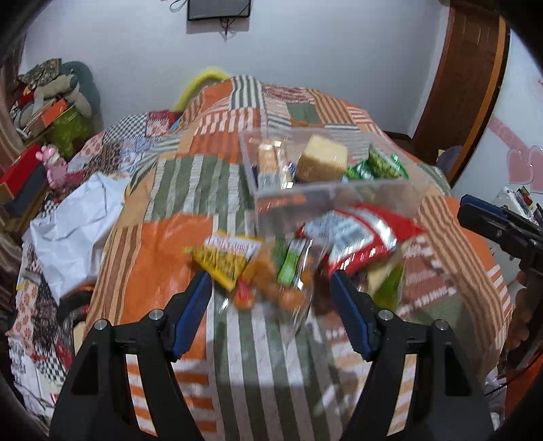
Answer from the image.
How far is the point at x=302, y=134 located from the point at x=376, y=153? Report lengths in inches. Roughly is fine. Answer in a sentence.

I get 5 in.

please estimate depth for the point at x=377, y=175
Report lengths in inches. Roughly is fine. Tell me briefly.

9 in from the camera.

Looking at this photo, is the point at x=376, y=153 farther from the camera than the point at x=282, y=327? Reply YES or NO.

YES.

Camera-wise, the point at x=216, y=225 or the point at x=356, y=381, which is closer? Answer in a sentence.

The nearer one is the point at x=356, y=381.

